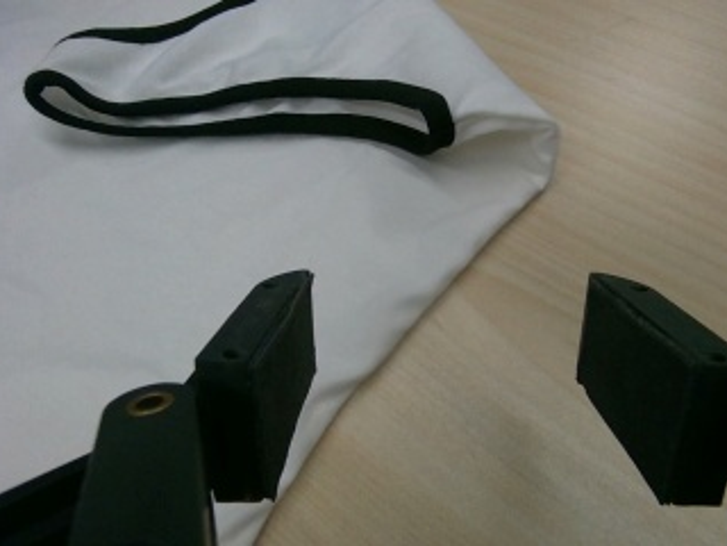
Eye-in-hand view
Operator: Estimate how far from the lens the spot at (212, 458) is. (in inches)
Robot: About 2.8 inches.
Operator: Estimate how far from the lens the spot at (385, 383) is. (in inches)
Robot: About 6.0 inches.
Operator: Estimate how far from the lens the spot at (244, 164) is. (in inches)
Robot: About 7.9 inches.
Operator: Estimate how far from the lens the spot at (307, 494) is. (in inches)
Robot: About 5.5 inches.
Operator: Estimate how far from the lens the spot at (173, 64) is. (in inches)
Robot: About 9.0 inches.
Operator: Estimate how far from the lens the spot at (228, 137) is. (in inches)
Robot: About 8.2 inches.
